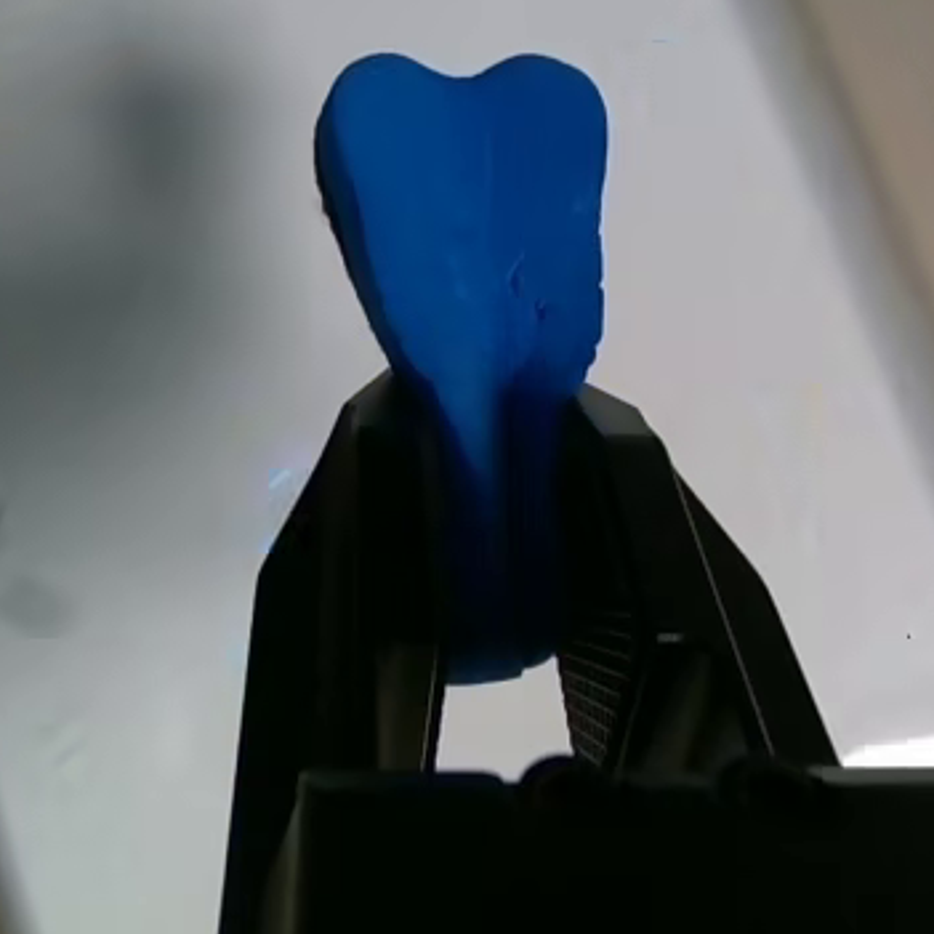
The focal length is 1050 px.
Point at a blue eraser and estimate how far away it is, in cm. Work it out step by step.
Location: (461, 182)
Opposite edges: (461, 78), (461, 679)
Apparent size = 679 − 78 = 601 px
Real size ≈ 6.7 cm
Distance = focal length × real size ÷ apparent size = 1050 × 6.7 ÷ 601 = 11.7 cm
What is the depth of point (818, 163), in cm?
25.1
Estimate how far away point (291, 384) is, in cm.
22.3
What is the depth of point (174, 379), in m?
0.222
